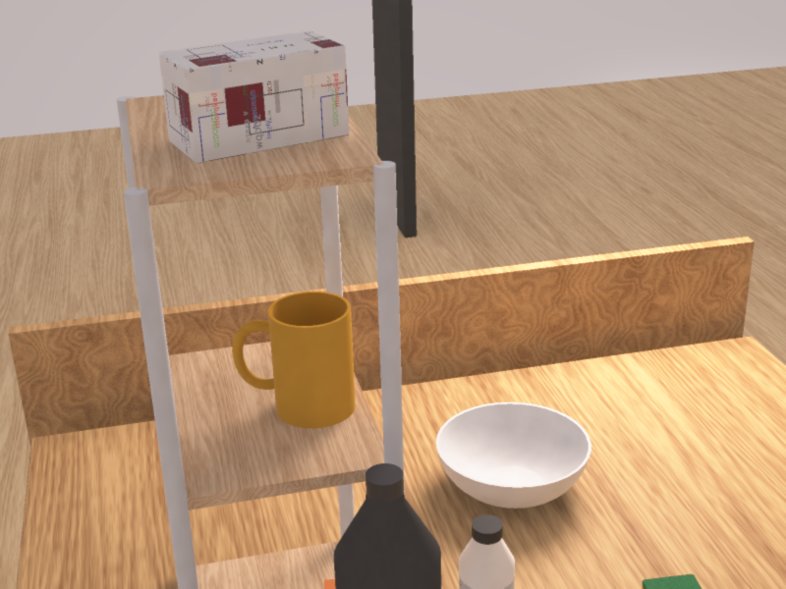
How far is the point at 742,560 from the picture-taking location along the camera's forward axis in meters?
1.256

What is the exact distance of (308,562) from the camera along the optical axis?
1.255 m

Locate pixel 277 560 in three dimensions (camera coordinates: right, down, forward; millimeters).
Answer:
(-129, 297, 1259)

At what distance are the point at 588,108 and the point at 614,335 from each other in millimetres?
3928

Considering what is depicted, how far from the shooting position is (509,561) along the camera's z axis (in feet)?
3.594

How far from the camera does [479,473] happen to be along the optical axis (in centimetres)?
141.2

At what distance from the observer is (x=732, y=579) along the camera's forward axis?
1227 mm

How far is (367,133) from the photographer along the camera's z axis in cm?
520.9

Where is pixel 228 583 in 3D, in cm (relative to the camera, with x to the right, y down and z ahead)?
(-17.9, 31.5, 122.5)

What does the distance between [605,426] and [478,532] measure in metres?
0.481

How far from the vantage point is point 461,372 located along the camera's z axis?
5.547 ft

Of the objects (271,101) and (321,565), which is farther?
(321,565)

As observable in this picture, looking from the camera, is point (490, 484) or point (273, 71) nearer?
point (273, 71)

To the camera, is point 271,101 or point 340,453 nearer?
point 271,101

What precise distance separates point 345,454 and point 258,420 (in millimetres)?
99

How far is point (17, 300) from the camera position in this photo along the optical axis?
3682 mm

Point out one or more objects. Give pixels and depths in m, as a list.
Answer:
- bottle (486, 558): 1.084 m
- mug (306, 358): 0.976 m

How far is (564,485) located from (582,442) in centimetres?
9.7
